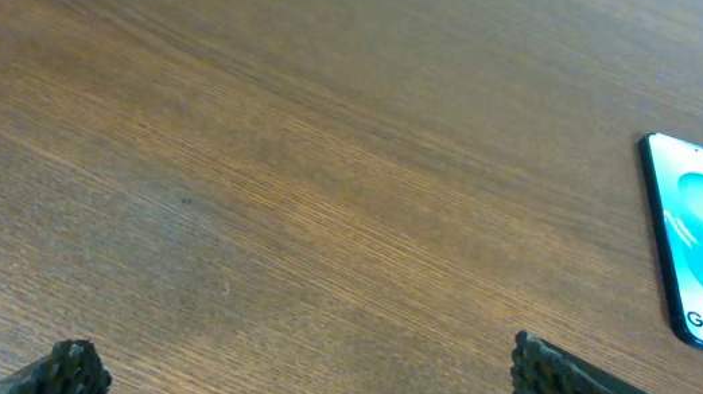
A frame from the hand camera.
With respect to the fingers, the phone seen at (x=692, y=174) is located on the right.
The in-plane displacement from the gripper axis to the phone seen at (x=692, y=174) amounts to 25.9 cm right and 3.6 cm down.
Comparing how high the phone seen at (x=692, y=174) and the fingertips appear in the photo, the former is higher.
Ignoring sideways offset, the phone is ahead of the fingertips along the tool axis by 20.5 cm.
